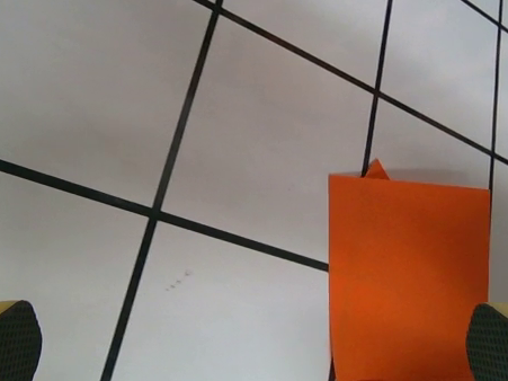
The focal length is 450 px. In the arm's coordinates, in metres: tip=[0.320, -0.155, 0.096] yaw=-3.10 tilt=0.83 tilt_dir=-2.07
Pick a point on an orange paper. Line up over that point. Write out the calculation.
Orange paper: pixel (408, 241)
Going straight down, the gripper lands at: (138, 296)
Offset right in the image ≈ 0.141 m
Offset up in the image ≈ 0.023 m
Image right, in the arm's axes = (cos(yaw), sin(yaw)) = (cos(-3.10), sin(-3.10)) = (-0.999, -0.042)
Image up, in the arm's axes = (-sin(yaw), cos(yaw)) = (0.042, -0.999)
Move = offset right * image right + offset up * image up = 0.141 * (-0.999, -0.042) + 0.023 * (0.042, -0.999) = (-0.140, -0.029) m
Goal = tip + move = (0.320, -0.155) + (-0.140, -0.029) = (0.180, -0.184) m
Distance to move = sqrt((-0.140)^2 + (-0.029)^2) = 0.143 m
Lined up before moving (within 0.02 m)? 0.143 >= 0.02, so no
